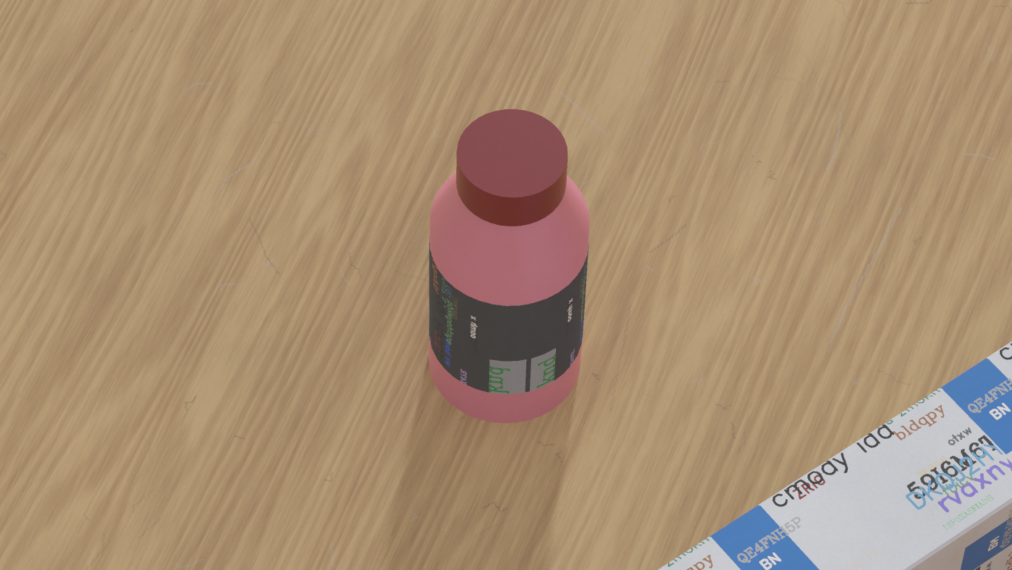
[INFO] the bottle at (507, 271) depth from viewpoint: 40.8 inches
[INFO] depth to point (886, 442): 41.0 inches
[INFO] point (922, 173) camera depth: 45.2 inches
